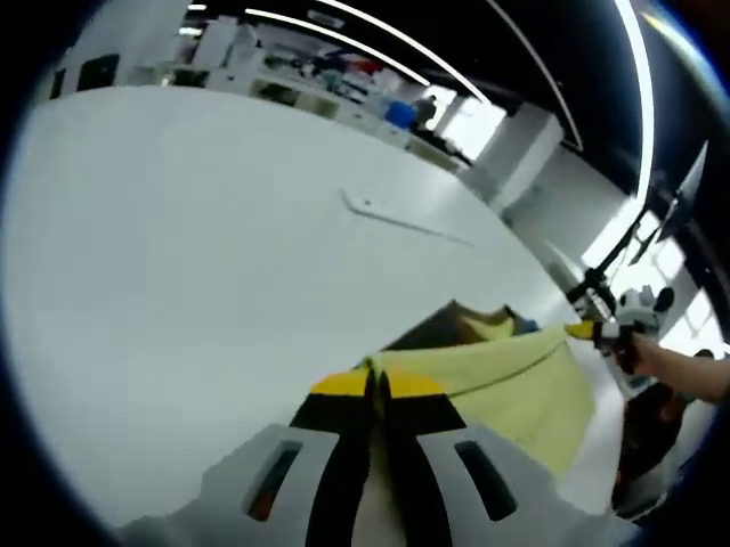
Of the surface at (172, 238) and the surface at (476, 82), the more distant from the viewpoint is the surface at (476, 82).
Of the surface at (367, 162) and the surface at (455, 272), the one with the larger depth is the surface at (367, 162).
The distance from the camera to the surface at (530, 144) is 3.019 m.
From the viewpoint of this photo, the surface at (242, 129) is 0.322 m away.
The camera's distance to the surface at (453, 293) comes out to 0.254 m.
